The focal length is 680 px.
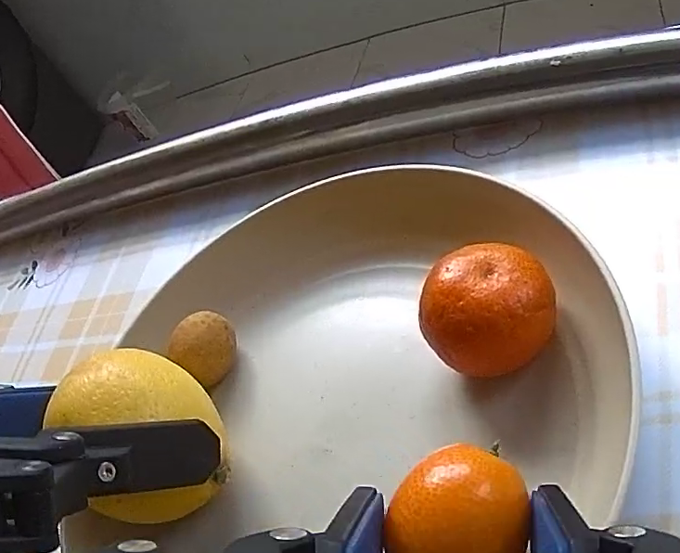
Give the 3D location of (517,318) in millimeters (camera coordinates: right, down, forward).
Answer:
(47, 11, 180)

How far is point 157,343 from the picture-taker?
0.261 m

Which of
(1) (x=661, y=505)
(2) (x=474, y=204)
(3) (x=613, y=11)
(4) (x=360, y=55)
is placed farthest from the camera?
(4) (x=360, y=55)

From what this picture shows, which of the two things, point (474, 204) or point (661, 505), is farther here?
point (474, 204)

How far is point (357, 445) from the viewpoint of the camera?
0.689 feet

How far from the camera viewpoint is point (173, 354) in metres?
0.247

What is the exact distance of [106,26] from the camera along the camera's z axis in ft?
4.957

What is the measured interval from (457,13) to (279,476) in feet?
4.166

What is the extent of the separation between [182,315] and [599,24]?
1.082 m

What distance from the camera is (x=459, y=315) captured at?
187 mm

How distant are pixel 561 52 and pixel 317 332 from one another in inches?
5.62

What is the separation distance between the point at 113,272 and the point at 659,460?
28.1 centimetres

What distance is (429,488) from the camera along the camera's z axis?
0.411 ft

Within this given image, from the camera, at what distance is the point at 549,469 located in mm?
171

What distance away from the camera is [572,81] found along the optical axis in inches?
9.89

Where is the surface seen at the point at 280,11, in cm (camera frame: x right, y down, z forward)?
(-14.0, -56.3, 140.1)

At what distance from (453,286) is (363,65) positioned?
1.235 m

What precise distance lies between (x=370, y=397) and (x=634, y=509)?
9.0cm

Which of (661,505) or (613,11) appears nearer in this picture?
(661,505)

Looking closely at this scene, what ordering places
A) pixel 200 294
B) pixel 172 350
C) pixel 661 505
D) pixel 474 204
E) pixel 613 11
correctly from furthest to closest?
pixel 613 11, pixel 200 294, pixel 172 350, pixel 474 204, pixel 661 505

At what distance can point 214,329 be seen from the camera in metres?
0.247

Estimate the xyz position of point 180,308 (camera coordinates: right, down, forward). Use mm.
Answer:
(-63, 12, 266)

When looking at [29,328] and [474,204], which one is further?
[29,328]
